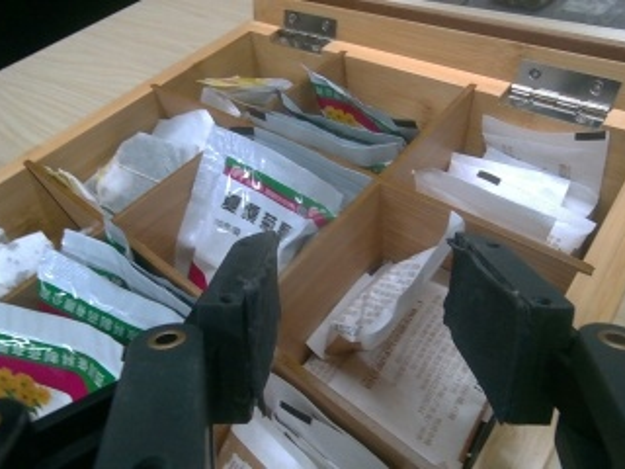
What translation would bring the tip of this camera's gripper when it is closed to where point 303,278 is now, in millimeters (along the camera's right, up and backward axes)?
(-15, -7, -23)

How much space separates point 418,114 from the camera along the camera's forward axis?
0.664 ft

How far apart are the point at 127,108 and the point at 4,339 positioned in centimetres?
12.5

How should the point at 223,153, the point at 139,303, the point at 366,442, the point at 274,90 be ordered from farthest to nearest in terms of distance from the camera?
the point at 274,90, the point at 223,153, the point at 139,303, the point at 366,442

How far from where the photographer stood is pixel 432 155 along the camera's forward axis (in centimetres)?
17.2

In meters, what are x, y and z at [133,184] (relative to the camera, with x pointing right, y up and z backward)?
(-0.080, 0.022, -0.193)

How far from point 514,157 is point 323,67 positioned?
0.326 feet

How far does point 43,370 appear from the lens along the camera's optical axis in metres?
0.129

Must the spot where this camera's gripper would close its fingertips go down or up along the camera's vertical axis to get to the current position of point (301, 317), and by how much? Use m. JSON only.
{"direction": "down", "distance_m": 0.022}

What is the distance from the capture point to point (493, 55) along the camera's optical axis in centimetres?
17.8

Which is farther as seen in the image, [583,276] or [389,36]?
[389,36]

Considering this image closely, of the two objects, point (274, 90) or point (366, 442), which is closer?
point (366, 442)

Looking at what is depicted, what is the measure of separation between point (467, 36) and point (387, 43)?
0.040 metres

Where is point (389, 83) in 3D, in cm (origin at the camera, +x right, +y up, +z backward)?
(3.7, 7.3, -20.4)

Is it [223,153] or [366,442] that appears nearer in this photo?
[366,442]

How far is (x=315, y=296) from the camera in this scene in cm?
14.7

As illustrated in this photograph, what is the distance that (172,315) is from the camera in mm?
125

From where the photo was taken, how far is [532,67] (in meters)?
0.170

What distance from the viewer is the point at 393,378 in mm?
136

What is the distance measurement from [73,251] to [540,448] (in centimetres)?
14.4

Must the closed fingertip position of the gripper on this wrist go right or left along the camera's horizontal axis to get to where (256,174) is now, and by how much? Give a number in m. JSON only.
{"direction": "left", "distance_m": 0.034}

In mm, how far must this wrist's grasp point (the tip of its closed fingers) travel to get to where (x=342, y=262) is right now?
40

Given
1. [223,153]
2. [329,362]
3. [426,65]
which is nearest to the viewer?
[329,362]

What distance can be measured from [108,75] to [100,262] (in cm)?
32.8

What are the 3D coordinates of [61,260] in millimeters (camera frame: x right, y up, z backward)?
(-81, -9, -139)

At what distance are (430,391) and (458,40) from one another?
0.148m

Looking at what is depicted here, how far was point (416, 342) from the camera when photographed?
14.0cm
